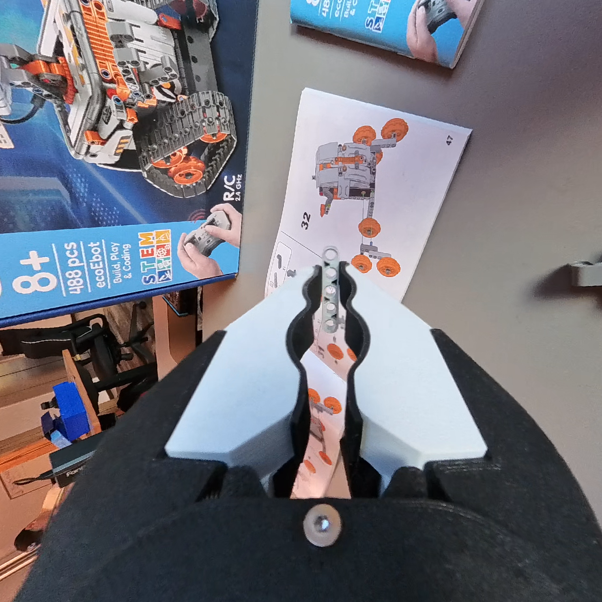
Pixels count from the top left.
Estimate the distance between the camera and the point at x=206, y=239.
Approximately 301 millimetres
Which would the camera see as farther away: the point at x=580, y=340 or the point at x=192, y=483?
The point at x=580, y=340
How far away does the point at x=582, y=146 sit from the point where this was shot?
Approximately 117 millimetres
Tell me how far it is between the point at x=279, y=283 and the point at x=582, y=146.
Approximately 213 millimetres
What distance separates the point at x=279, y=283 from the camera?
Approximately 282 millimetres
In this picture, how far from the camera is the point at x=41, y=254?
Approximately 230 millimetres
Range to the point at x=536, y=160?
Approximately 129 millimetres
